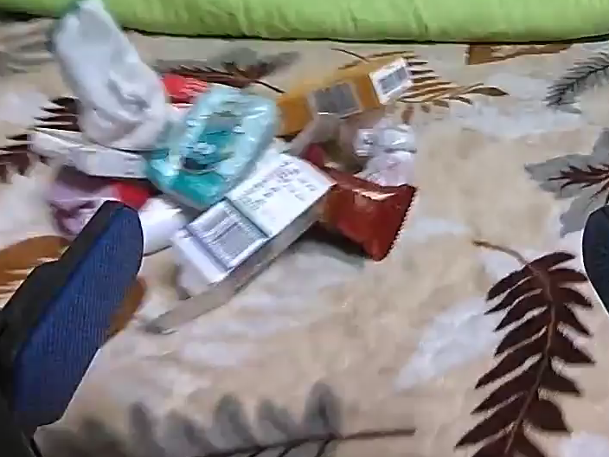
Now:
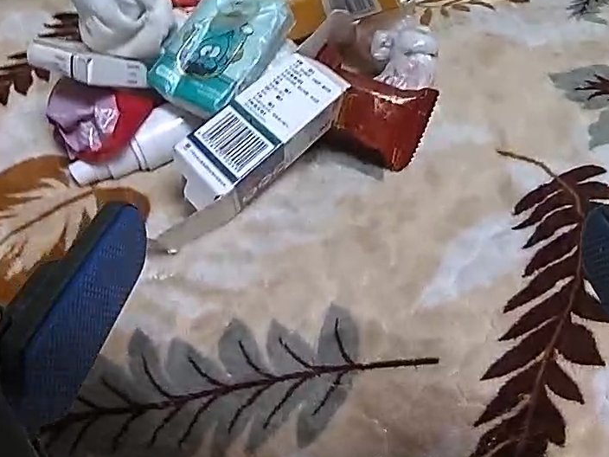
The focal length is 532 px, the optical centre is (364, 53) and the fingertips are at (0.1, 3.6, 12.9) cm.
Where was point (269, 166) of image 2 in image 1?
[259, 256]
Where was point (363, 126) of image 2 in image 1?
[346, 220]
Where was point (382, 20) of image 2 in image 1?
[365, 119]
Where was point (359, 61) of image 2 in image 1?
[343, 157]
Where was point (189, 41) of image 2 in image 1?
[184, 137]
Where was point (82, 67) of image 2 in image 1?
[85, 159]
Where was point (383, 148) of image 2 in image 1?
[365, 240]
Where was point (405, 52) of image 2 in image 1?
[385, 149]
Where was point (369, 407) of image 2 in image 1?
out of view
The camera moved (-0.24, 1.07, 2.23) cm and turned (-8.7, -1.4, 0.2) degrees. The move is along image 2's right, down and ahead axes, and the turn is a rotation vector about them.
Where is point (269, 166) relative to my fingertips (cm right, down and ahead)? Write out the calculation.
In image 1: (259, 256)
Lens distortion: too large to triangulate
Estimated depth ≈ 22.9 cm
Right of the camera ≈ -4.2 cm
Down from the camera ≈ 5.0 cm
Offset = (right, down, depth) − fingertips = (-4.2, 5.0, 22.9) − (0.1, 3.6, 12.9) = (-4.3, 1.4, 10.0) cm
Between the fingers? no
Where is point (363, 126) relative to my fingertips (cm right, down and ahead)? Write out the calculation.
In image 1: (346, 220)
Lens distortion: small
Corrected for the turn = (346, 220) rotated by (8.7, 1.4, -0.2) degrees = (360, 135)
Parallax in y = 135 − 126 = 9 px, too small to triangulate
Estimated depth ≈ 27.2 cm
Right of the camera = (x − centre x) × depth / focal length = (363 − 364) × 27.2 / 532 = -0.1 cm
Down from the camera = (y − centre y) × depth / focal length = (126 − 53) × 27.2 / 532 = 3.7 cm
Offset = (right, down, depth) − fingertips = (-0.1, 3.7, 27.2) − (0.1, 3.6, 12.9) = (-0.2, 0.1, 14.3) cm
Between the fingers? no
